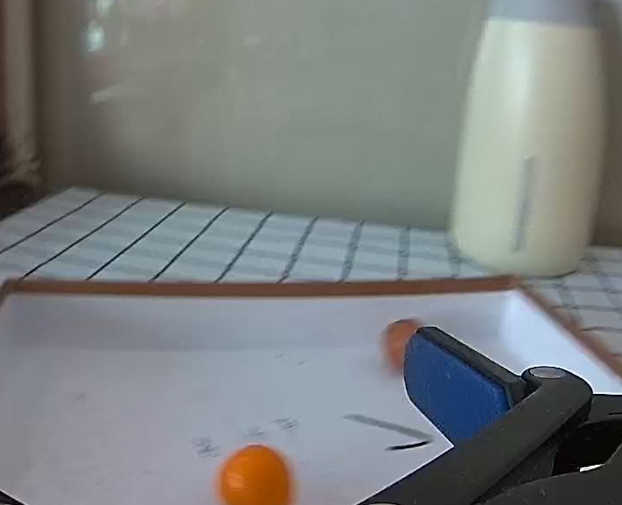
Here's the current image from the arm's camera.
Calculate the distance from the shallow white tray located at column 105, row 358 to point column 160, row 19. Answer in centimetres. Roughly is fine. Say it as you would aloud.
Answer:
forty-four centimetres
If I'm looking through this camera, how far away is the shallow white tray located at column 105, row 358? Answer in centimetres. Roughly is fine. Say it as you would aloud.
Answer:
thirty-seven centimetres
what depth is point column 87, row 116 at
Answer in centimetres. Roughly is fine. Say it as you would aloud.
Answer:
seventy-two centimetres
